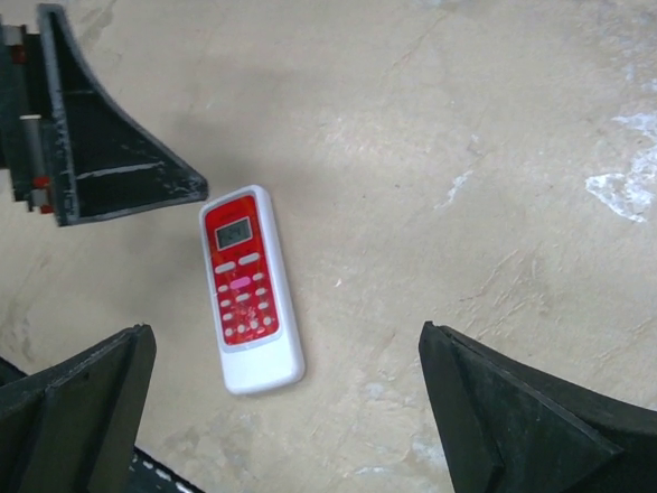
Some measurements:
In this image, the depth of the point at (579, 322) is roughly 10.0 in.
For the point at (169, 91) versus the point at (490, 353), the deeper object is the point at (169, 91).
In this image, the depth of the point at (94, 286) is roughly 15.1 in.
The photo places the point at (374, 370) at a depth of 11.3 in.
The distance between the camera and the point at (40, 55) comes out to 8.9 in.
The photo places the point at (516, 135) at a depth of 11.2 in.
